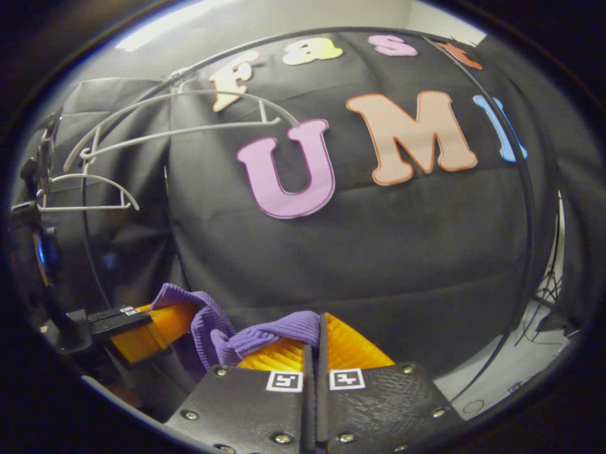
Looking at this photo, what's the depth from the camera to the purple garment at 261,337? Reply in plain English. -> Roughly 0.099 m from the viewpoint.
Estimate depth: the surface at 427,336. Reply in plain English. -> 0.476 m or so.
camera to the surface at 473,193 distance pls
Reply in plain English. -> Roughly 0.402 m from the viewpoint.
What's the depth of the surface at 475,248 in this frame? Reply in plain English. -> Looks like 0.416 m.
